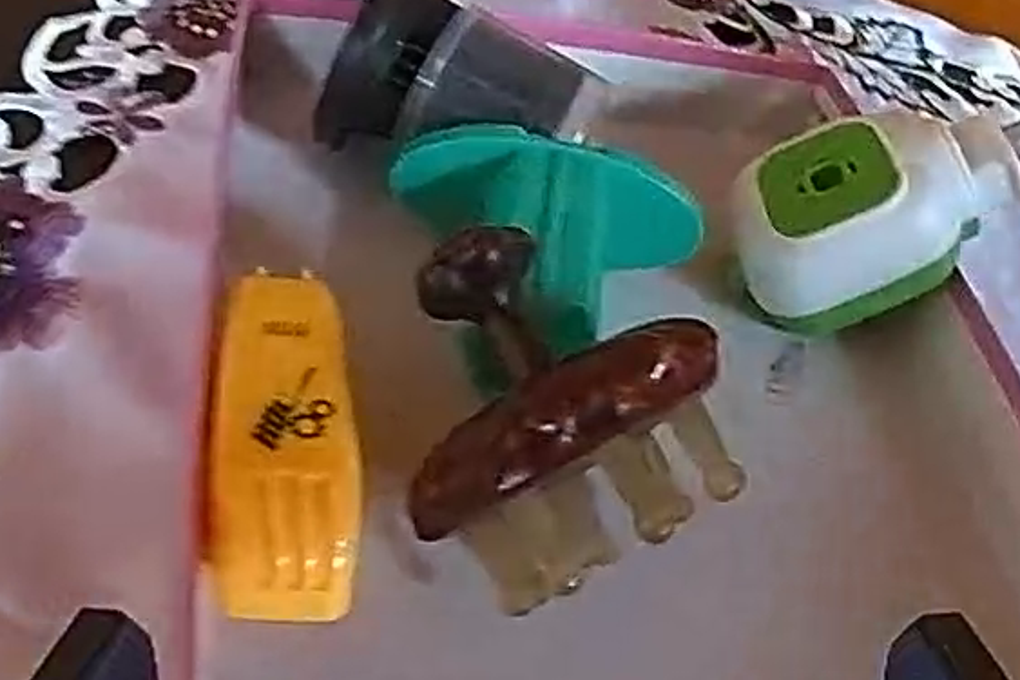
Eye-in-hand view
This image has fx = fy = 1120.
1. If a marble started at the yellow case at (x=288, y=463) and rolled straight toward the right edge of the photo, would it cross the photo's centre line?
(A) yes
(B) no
(A)
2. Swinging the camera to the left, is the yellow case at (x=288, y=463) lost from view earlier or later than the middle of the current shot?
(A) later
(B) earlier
(A)
